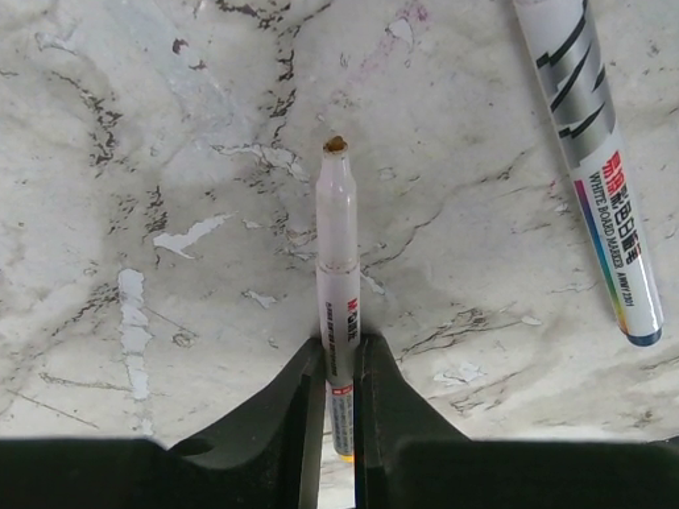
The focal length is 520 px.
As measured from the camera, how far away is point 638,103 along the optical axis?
0.306ft

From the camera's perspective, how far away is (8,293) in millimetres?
133

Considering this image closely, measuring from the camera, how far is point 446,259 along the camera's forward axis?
0.12 meters

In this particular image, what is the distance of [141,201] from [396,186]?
0.05 metres

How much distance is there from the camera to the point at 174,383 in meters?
0.16

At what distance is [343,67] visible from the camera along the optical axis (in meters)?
0.09

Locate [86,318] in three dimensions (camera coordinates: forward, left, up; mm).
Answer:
(140, 67, -17)

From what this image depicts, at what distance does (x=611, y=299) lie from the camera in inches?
5.23

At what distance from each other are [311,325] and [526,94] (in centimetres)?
8.0

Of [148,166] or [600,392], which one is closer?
[148,166]

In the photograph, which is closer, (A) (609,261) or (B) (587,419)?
(A) (609,261)

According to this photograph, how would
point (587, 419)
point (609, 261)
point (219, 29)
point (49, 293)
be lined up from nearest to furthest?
point (219, 29)
point (609, 261)
point (49, 293)
point (587, 419)

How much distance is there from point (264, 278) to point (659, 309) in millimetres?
98

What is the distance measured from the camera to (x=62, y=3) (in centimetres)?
8.4

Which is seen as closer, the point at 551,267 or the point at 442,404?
the point at 551,267

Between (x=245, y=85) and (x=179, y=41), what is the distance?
0.040 feet

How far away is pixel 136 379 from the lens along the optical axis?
16.1cm

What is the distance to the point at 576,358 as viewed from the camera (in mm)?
152

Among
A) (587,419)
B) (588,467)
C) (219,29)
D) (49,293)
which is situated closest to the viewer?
(588,467)

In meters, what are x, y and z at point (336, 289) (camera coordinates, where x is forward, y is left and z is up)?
(0.120, 0.000, -0.008)

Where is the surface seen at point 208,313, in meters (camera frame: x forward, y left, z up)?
(0.138, 0.034, -0.016)

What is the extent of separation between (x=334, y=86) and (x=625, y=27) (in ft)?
0.16

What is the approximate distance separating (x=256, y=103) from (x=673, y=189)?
0.09 m
